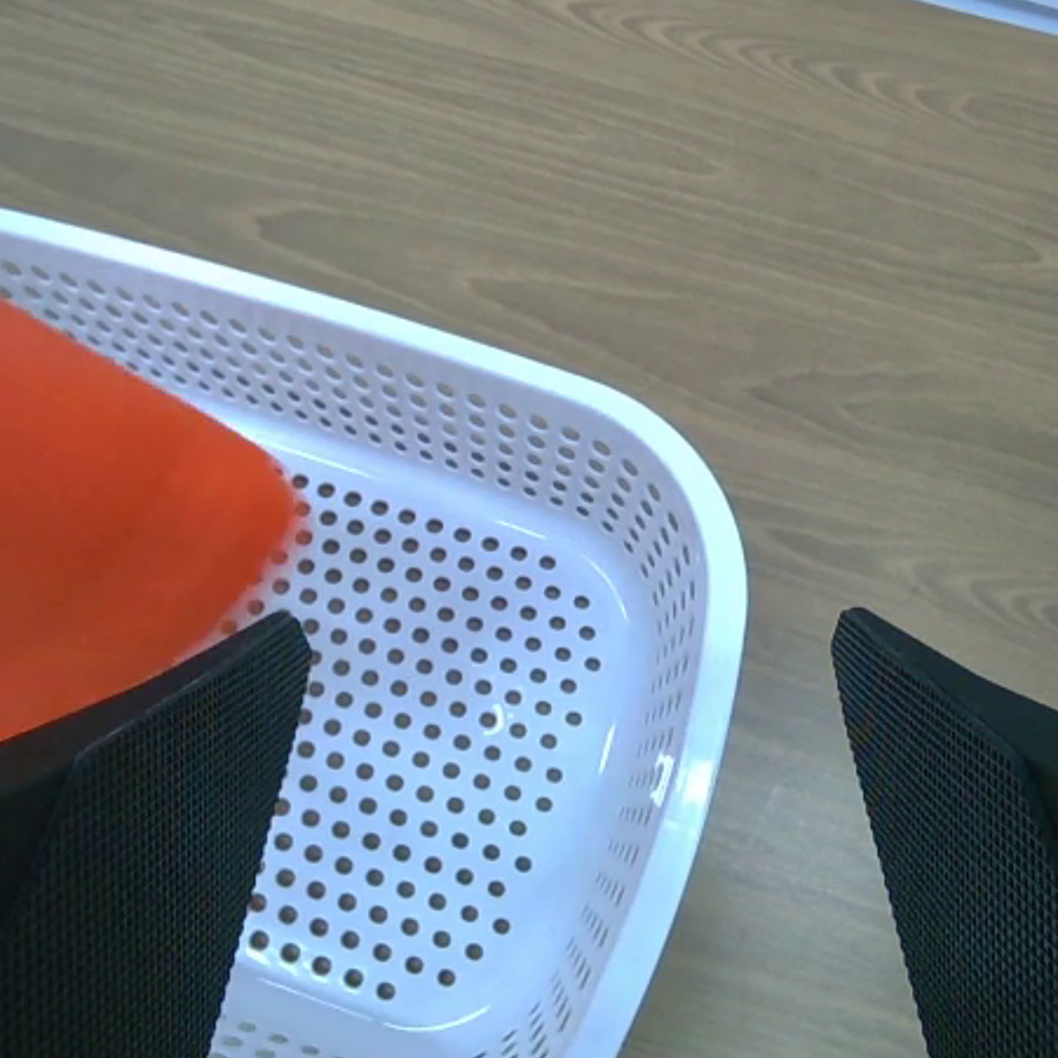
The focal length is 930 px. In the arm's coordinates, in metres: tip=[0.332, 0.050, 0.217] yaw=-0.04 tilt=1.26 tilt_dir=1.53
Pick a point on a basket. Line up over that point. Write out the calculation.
Basket: pixel (512, 575)
Where the gripper would land: (588, 777)
Error right in the image ≈ -0.029 m
Error up in the image ≈ 0.076 m
Image right, in the arm's axes = (cos(yaw), sin(yaw)) = (cos(-0.04), sin(-0.04)) = (0.999, -0.040)
Image up, in the arm's axes = (-sin(yaw), cos(yaw)) = (0.040, 0.999)
Move = error right × image right + error up × image up = -0.029 × (0.999, -0.040) + 0.076 × (0.040, 0.999) = (-0.026, 0.077) m
New position = tip + move = (0.332, 0.050) + (-0.026, 0.077) = (0.306, 0.127) m
Length of the move = √((-0.026)² + 0.077²) = 0.081 m
Already lined up (within 0.02 m)? 0.081 ≥ 0.02, so no
